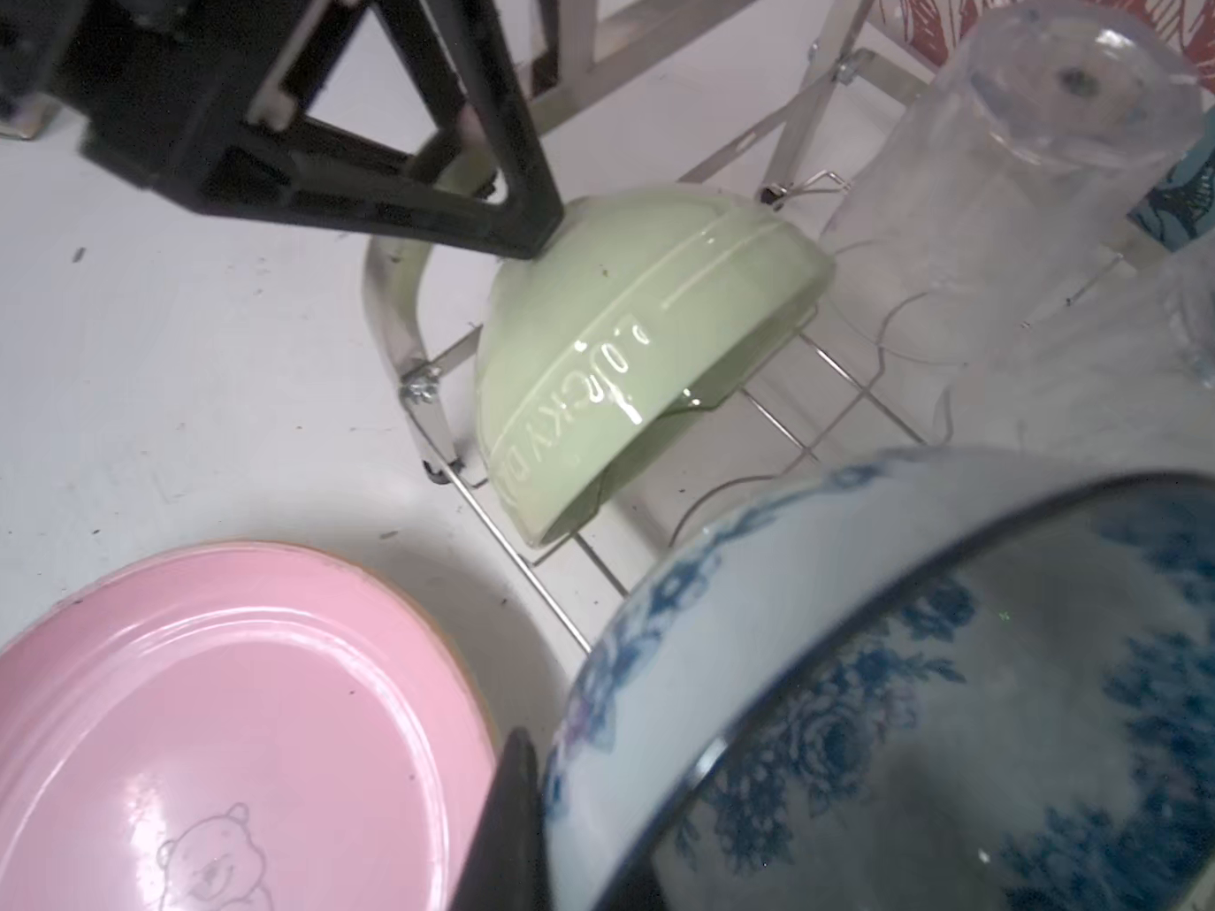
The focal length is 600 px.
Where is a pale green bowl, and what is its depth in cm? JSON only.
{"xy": [630, 337], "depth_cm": 13.2}
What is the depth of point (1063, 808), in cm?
10.8
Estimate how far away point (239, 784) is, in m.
0.206
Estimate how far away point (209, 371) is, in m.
0.290
